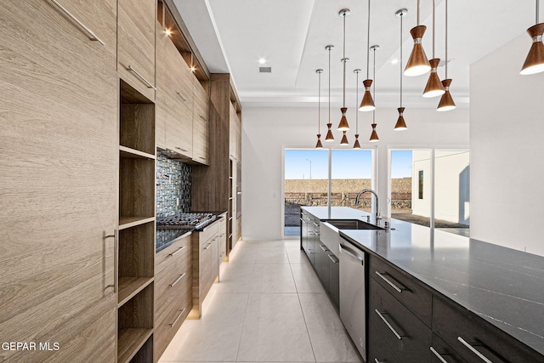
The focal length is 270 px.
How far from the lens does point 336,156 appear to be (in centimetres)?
636

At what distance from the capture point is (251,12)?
317 centimetres

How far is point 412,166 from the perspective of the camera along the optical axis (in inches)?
253

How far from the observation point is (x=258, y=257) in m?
4.70

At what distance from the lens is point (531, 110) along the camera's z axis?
330 centimetres

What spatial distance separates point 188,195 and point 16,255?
3316mm

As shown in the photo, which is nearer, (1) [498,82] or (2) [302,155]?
(1) [498,82]

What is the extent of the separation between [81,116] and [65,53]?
0.22m

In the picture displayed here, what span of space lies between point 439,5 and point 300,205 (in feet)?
14.6

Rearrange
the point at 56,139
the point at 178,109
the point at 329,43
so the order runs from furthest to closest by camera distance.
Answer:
the point at 329,43, the point at 178,109, the point at 56,139

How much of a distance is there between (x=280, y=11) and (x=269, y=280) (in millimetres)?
3373

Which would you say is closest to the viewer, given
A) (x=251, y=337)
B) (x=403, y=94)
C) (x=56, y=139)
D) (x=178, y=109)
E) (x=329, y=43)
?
(x=56, y=139)

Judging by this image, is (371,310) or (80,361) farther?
(371,310)

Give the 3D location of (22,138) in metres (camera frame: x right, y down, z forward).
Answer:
(-0.73, -0.13, 0.78)

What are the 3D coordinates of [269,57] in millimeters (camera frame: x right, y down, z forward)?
(-48, -2010, 4293)

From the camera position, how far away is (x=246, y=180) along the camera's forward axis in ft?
20.3

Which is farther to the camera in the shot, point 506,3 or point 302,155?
point 302,155

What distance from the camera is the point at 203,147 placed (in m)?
3.82

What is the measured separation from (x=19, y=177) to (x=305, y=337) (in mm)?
2231

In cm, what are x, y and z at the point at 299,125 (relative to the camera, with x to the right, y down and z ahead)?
(65, -132, 625)

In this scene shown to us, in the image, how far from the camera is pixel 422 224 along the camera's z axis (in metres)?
6.42

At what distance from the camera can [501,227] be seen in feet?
12.1

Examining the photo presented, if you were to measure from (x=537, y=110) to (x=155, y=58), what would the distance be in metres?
4.28
